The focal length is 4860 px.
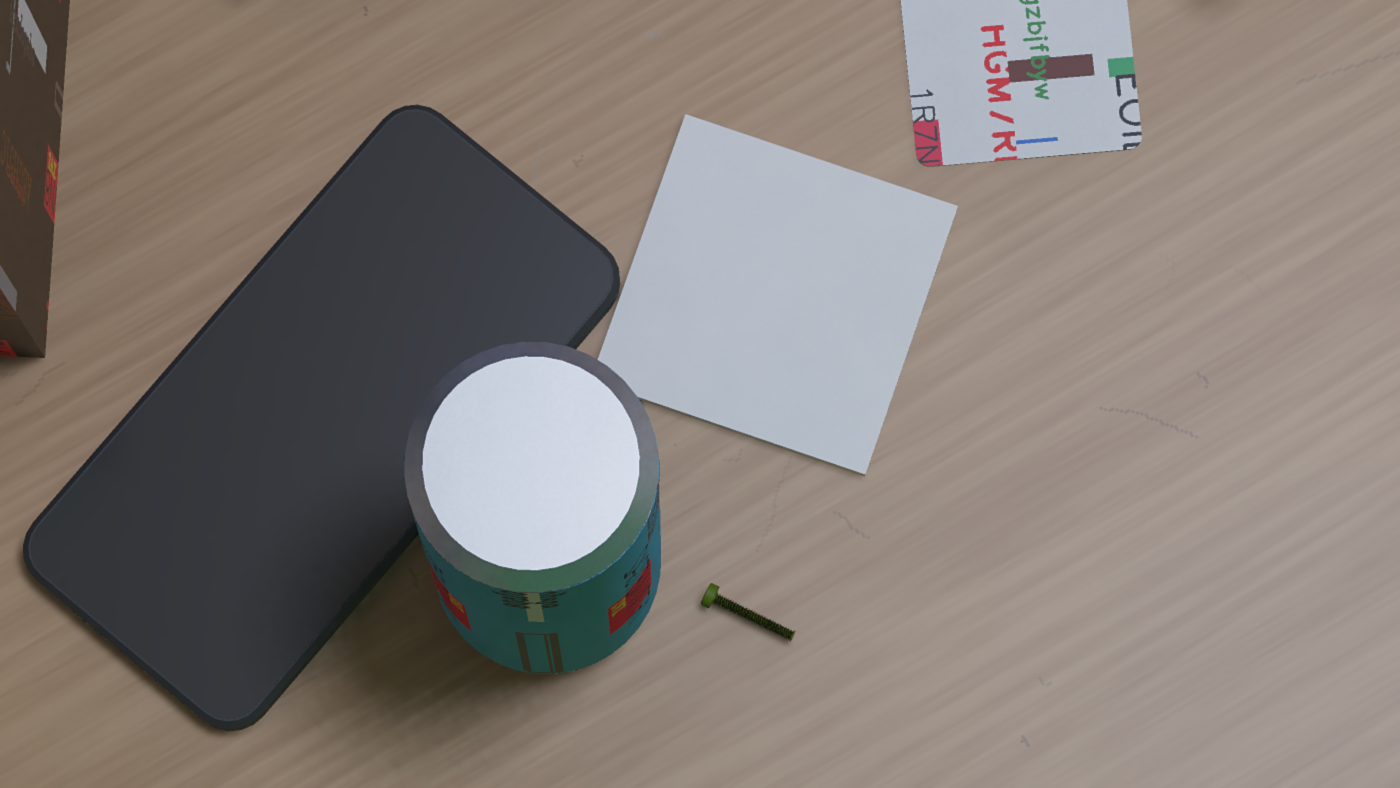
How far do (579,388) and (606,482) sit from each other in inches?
0.81

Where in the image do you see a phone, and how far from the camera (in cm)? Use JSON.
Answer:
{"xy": [309, 417], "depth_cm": 113.7}

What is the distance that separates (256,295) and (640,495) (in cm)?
16.9

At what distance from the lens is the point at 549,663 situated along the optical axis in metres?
1.112

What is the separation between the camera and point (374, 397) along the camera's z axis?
113.8 cm

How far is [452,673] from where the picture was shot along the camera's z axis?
113.4 cm

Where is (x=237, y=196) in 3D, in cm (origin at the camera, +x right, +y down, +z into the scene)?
(-11.0, -4.7, 115.6)

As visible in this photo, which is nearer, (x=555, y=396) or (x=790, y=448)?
(x=555, y=396)

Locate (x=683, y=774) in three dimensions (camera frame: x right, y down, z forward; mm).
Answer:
(-4, 88, 1130)

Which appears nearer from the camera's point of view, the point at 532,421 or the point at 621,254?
the point at 532,421

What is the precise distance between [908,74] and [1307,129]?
96 millimetres

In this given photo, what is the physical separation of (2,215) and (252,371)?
0.091 metres

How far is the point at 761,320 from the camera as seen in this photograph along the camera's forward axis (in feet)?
3.765

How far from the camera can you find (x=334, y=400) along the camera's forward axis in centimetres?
113.8

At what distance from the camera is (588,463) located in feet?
3.306

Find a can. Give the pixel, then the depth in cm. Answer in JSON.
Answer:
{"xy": [537, 505], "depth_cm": 100.6}

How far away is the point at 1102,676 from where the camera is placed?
1135mm

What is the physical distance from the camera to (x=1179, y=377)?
1.149 meters

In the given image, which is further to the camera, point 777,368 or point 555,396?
point 777,368
